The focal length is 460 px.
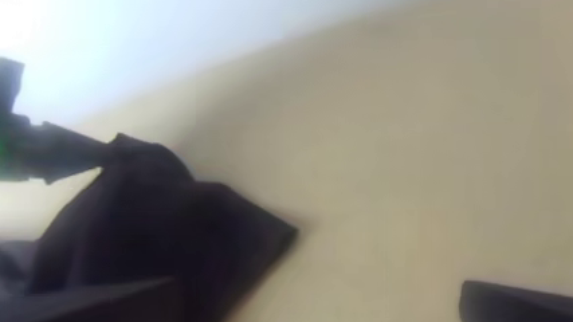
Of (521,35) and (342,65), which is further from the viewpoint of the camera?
(342,65)

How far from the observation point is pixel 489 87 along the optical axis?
296 mm

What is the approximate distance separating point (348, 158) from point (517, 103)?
120 millimetres

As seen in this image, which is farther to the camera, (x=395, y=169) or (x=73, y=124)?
(x=73, y=124)

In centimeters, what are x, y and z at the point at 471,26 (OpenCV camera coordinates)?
(15.6, -11.7, 36.0)

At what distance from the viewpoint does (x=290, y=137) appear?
0.356m

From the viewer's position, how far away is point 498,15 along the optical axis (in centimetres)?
35.5

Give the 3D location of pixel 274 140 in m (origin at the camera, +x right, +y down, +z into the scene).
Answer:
(-0.010, -0.016, 0.362)

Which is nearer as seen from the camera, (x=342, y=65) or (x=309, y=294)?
(x=309, y=294)

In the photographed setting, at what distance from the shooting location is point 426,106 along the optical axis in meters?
0.311

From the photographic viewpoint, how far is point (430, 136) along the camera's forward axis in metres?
0.290

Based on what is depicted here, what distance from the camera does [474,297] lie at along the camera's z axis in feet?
0.320

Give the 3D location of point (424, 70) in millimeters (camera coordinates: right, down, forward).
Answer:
(106, -71, 342)

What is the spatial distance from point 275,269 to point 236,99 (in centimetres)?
21.2

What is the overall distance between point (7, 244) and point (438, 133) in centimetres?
44.8

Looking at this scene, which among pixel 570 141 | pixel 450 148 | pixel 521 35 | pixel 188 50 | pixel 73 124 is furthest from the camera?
pixel 73 124

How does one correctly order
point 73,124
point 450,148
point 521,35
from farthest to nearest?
1. point 73,124
2. point 521,35
3. point 450,148

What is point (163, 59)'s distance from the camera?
670 mm

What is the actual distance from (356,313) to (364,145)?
12.5 cm

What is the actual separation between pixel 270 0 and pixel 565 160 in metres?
0.448

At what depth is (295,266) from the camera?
0.262m

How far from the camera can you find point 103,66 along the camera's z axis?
694mm

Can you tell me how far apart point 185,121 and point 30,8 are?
41.8cm
